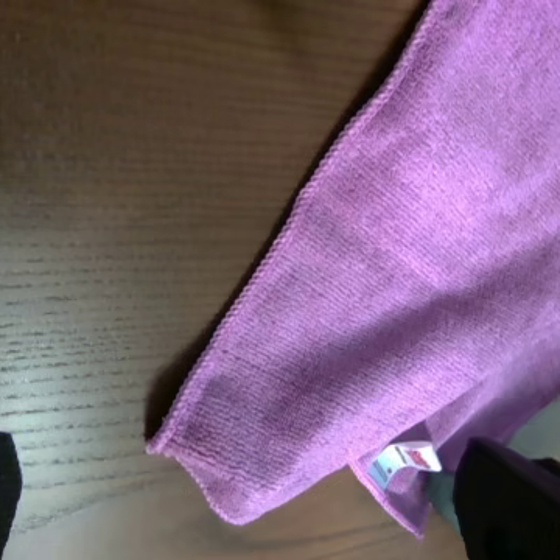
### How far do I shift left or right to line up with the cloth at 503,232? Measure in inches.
Looks like 4.9 inches to the right.

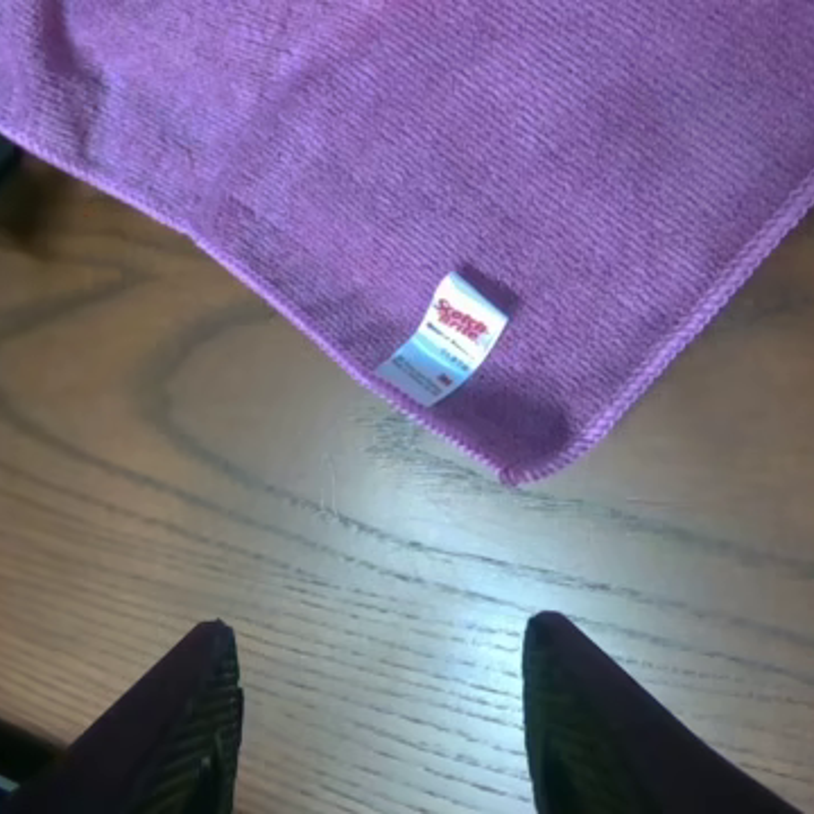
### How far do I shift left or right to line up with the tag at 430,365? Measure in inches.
Looks like 0.7 inches to the right.

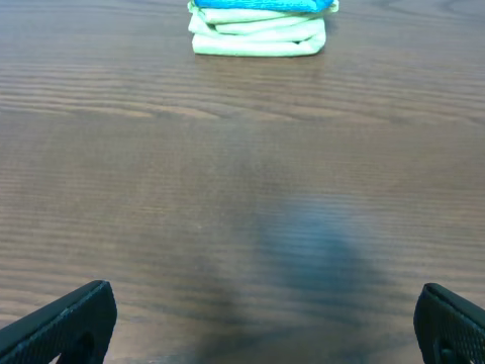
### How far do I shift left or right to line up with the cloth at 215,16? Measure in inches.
Looks like 1.9 inches to the left.

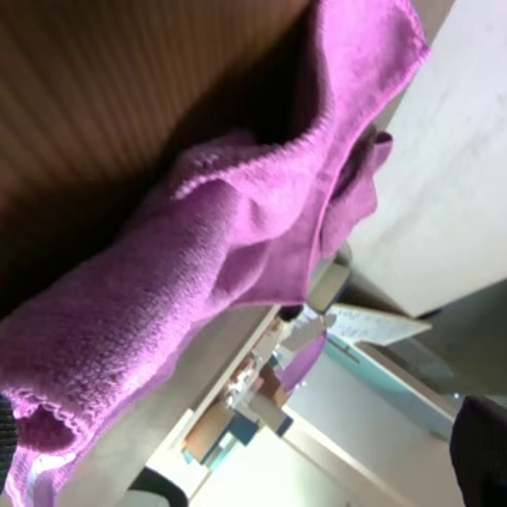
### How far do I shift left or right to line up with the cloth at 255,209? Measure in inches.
Looks like 0.4 inches to the right.

